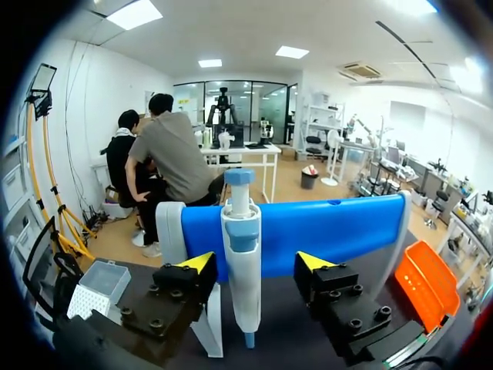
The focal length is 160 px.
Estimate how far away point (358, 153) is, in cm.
412.9
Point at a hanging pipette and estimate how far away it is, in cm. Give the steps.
Position in the image: (240, 254)
Edges: (225, 258), (260, 258)
Apparent size = 260 - 225 = 35 px
Physical size ≈ 2.2 cm
Distance from the camera = focal length * physical size / apparent size = 160 * 2.2 / 35 = 10.1 cm
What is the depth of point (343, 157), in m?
2.64
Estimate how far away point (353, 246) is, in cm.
14.7
